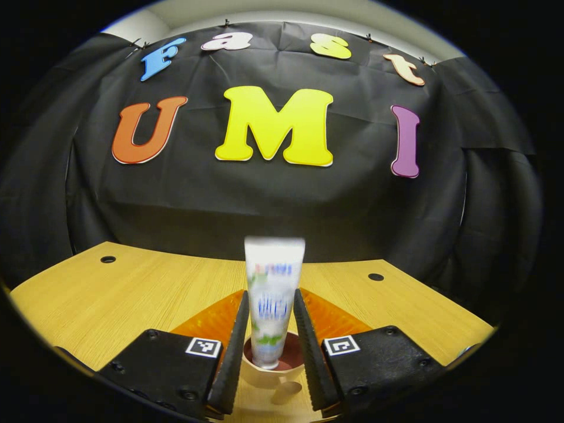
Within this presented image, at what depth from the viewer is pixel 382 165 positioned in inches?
20.99

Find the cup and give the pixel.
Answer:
[274,367]

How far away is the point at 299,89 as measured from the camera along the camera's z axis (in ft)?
1.598

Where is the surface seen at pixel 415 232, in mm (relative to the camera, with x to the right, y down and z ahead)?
(476, 80, 545)

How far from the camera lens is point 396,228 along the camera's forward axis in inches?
22.27

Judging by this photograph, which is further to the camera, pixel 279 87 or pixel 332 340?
pixel 279 87

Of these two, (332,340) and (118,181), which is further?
(118,181)

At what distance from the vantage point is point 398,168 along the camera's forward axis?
52.6cm

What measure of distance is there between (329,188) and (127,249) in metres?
0.674

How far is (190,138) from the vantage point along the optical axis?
473 millimetres

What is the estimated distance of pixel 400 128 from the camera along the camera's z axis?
502mm

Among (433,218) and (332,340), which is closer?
(332,340)

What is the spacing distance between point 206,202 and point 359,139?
51.9cm

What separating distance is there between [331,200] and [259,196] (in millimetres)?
214

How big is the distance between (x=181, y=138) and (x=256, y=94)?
27.7 cm

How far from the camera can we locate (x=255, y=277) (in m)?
0.124

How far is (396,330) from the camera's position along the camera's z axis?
0.064 metres

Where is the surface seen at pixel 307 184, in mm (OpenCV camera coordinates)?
(74, -90, 533)

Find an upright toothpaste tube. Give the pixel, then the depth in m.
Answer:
(272, 294), 0.123 m
